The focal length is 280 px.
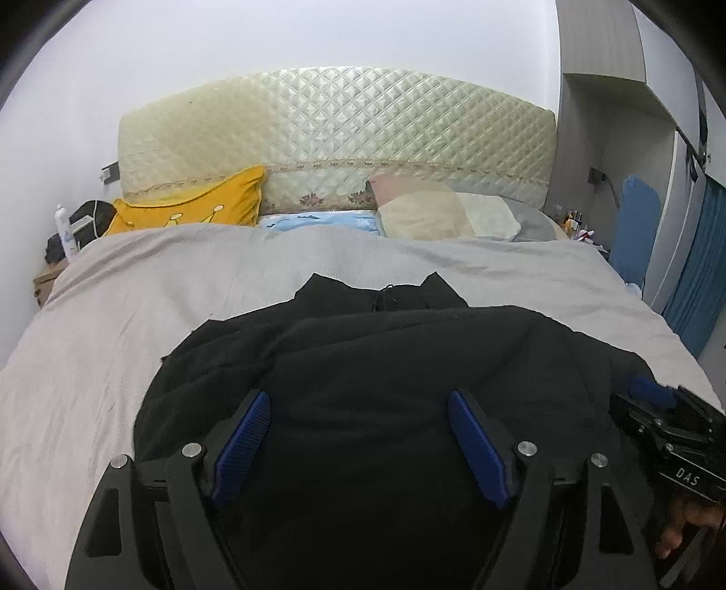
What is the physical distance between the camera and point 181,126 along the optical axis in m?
0.64

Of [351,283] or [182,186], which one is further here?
[182,186]

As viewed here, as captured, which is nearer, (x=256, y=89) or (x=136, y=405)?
(x=136, y=405)

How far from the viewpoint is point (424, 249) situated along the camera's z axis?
0.55 meters

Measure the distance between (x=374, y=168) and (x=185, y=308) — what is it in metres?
0.73

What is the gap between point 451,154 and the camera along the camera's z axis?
2.658ft

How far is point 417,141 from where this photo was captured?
784 millimetres

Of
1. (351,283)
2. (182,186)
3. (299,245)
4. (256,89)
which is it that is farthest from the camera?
(182,186)

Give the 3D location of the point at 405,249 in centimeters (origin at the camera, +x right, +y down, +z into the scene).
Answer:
(9.1, -13.5, 54.6)

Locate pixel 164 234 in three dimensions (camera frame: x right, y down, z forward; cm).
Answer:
(-48.2, -20.1, 54.3)

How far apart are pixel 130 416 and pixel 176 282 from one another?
289 mm

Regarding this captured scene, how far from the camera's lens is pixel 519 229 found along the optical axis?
675 millimetres

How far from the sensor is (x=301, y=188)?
0.84 metres

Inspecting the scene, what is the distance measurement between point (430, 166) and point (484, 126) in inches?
10.63

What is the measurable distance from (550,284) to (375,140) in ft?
2.24

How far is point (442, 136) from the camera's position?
0.77m

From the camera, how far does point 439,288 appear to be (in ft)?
1.18

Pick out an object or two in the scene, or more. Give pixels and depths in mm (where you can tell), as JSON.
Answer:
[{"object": "quilted headboard", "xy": [340, 127], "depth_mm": 749}, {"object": "yellow pillow", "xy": [195, 204], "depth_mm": 681}, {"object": "cluttered bedside stand", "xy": [68, 236]}, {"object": "beige pillow", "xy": [436, 209], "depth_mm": 688}, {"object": "grey bed cover", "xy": [114, 327]}, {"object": "large black padded jacket", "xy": [409, 354]}]
